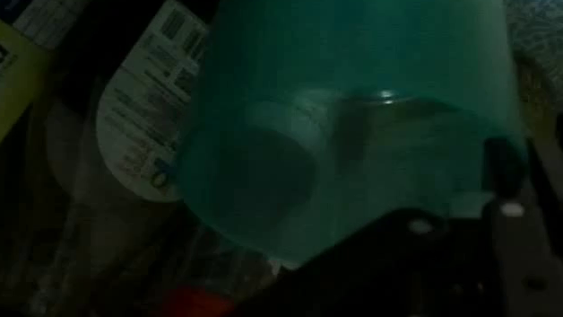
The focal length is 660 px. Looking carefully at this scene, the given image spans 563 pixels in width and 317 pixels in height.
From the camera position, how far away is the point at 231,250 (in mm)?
294

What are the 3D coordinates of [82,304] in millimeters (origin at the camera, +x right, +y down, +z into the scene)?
(-76, 57, 282)

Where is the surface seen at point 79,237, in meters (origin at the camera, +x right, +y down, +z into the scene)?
(-0.082, 0.032, 0.294)

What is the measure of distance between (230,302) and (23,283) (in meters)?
0.077

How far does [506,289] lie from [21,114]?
0.271 meters

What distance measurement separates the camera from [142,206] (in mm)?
303

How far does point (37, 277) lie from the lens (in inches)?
10.81

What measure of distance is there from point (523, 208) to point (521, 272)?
3.0 centimetres

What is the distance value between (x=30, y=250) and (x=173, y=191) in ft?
0.193

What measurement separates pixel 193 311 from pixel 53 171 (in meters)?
0.086

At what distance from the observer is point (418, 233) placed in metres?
0.116

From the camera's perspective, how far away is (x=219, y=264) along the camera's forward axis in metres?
0.293

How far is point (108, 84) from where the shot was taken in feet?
0.947

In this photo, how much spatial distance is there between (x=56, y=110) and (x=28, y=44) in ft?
0.133

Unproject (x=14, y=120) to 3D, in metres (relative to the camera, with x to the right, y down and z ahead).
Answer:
(-0.114, -0.017, 0.310)

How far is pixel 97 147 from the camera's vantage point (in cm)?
28.8

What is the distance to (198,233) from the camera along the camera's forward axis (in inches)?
11.90

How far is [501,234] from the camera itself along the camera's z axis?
11.2 centimetres
